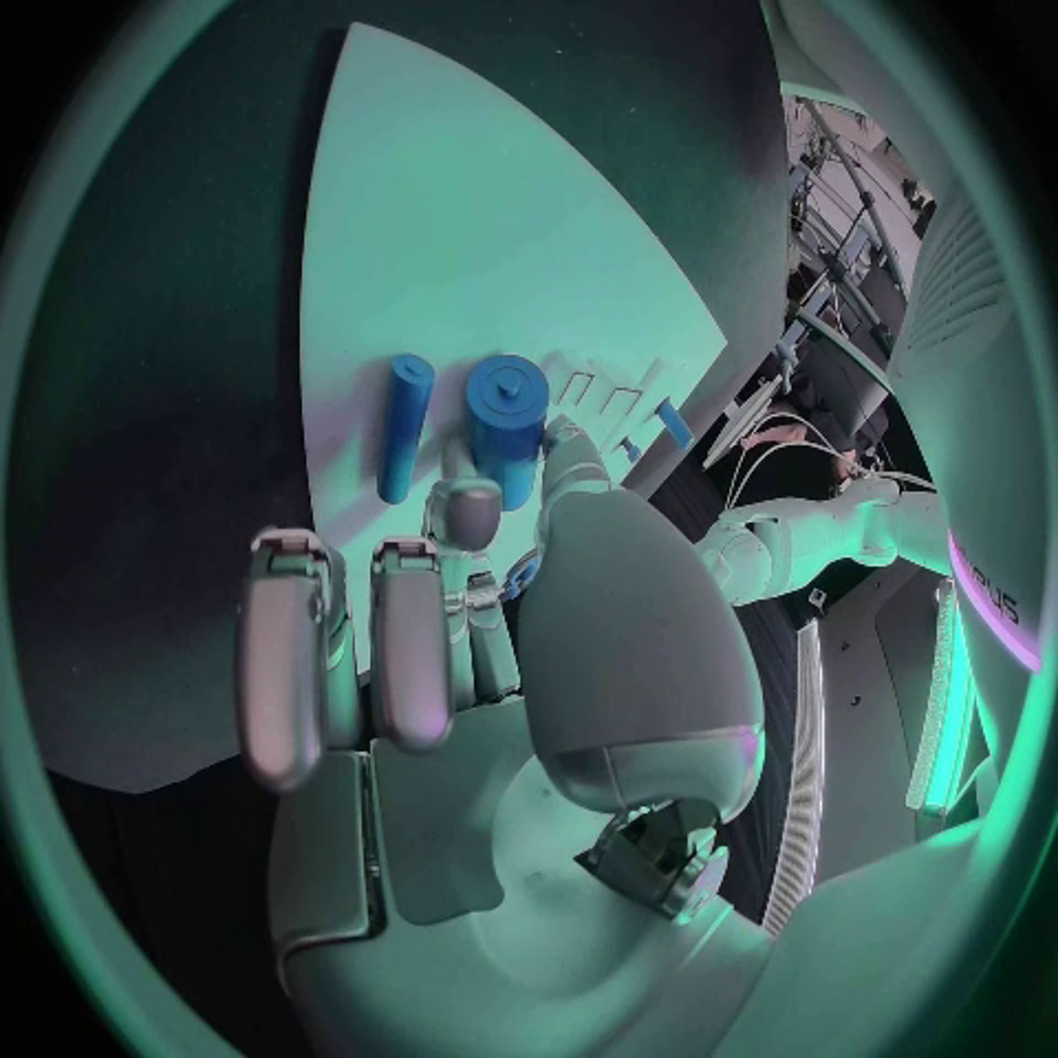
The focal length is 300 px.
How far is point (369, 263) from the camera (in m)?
0.061
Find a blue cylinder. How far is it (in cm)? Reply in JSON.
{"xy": [404, 426], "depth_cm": 9.4}
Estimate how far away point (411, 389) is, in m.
0.085
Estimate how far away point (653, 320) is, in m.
0.161
